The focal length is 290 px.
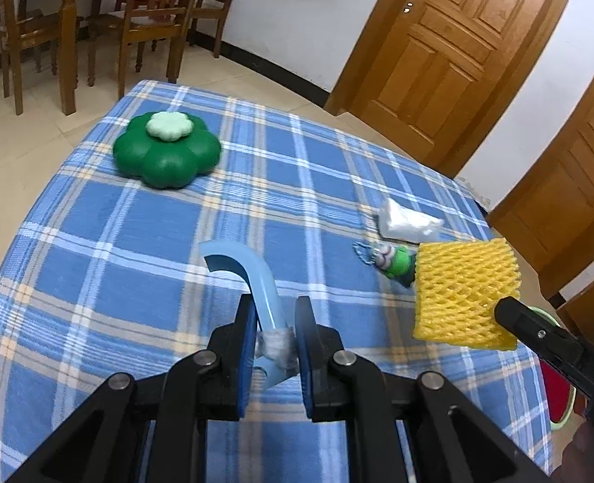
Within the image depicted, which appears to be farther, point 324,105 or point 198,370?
point 324,105

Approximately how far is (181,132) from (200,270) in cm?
11.3

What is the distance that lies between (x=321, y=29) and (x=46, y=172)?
5.690ft

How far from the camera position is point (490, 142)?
1.367 m

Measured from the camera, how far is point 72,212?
0.528 feet

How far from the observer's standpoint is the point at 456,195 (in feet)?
1.379

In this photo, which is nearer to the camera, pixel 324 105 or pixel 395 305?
pixel 395 305

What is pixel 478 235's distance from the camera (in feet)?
1.211

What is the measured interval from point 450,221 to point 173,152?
34.3 cm

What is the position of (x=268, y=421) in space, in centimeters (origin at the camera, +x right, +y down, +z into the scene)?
(-1.5, 10.2, 13.8)

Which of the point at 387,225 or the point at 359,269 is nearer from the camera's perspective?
the point at 359,269

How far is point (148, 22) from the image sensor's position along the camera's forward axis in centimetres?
89.1

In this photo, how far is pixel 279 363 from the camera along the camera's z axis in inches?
4.20

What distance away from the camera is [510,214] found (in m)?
1.683

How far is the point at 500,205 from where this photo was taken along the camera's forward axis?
1.536 m

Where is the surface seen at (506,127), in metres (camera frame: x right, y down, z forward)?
(1.255, -0.646, 1.254)

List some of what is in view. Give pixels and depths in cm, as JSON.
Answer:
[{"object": "green flower-shaped container", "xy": [166, 152], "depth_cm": 19.6}, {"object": "white plastic packet", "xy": [406, 224], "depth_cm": 26.1}]

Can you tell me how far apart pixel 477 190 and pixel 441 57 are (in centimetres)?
89.2
